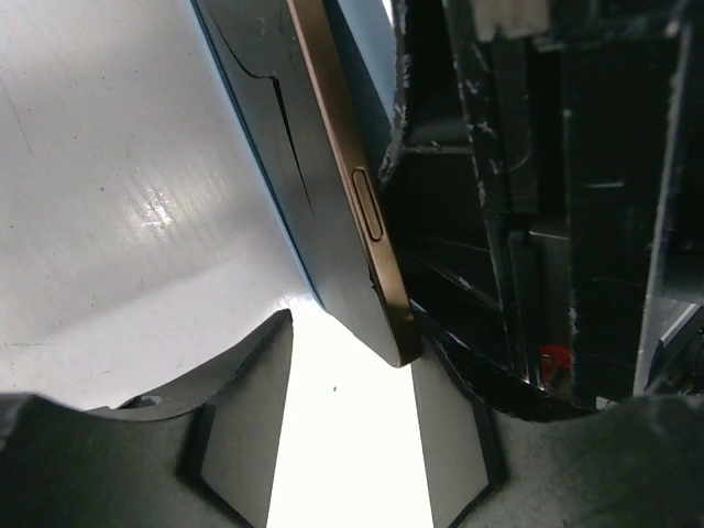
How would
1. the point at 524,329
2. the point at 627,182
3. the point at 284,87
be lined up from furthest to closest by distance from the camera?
the point at 284,87, the point at 524,329, the point at 627,182

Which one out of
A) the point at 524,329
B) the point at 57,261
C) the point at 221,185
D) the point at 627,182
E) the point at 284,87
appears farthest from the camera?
the point at 221,185

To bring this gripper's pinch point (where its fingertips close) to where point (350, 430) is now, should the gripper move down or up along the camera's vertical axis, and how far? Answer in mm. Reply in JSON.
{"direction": "down", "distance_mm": 58}

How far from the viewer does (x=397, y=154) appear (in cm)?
8.7

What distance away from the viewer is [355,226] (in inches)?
4.00

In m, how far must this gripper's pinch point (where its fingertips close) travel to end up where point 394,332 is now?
0.040

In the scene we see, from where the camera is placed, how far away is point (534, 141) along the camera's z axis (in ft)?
0.189

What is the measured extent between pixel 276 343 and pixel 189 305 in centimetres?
5.2

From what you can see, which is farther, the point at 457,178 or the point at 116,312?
the point at 116,312

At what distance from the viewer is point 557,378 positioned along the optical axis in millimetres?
86

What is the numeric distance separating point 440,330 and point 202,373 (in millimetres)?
64

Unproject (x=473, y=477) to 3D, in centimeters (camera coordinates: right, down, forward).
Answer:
(1.9, 3.4, 7.0)

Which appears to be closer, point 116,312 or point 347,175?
point 347,175

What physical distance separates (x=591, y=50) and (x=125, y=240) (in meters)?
0.143

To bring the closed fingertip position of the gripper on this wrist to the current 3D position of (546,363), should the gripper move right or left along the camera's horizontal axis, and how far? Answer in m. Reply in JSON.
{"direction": "right", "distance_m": 0.040}

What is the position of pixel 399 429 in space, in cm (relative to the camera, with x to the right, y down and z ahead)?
(2.3, 8.0, 21.7)

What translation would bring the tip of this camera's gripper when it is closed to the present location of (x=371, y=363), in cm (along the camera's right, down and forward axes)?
(0.9, 2.6, 5.2)

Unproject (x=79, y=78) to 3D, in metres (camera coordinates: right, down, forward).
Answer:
(-0.084, -0.059, 0.131)

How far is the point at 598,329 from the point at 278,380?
8.6 centimetres

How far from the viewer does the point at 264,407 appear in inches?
4.19

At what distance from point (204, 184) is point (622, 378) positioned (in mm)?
137

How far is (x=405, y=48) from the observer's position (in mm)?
62

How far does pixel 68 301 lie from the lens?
0.138 m

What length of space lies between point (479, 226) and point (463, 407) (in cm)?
3.7

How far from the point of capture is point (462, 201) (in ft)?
0.295

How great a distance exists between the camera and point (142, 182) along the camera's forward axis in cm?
14.3

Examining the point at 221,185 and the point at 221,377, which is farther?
the point at 221,185
